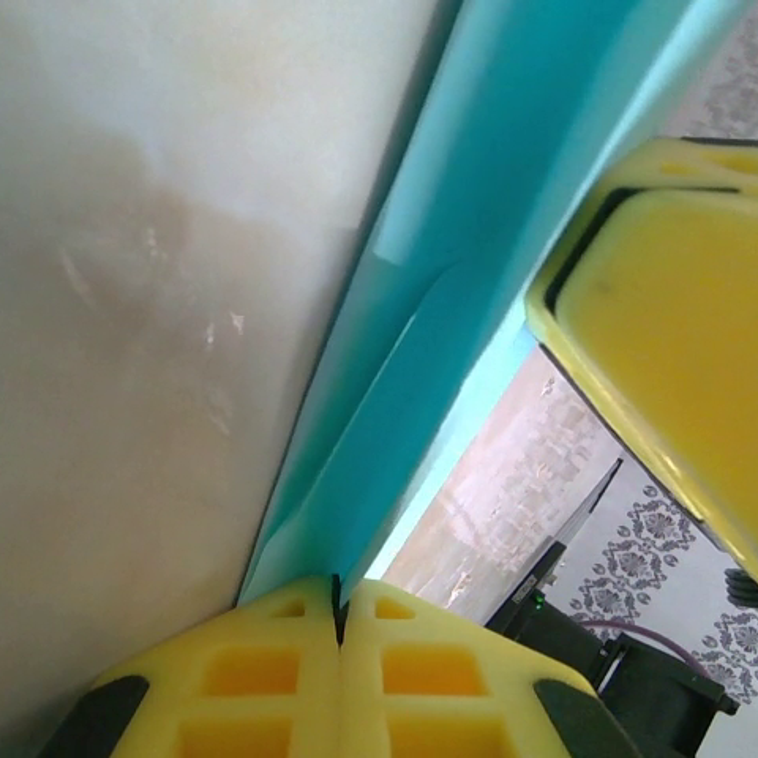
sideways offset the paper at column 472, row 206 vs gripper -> right: 1.2 centimeters
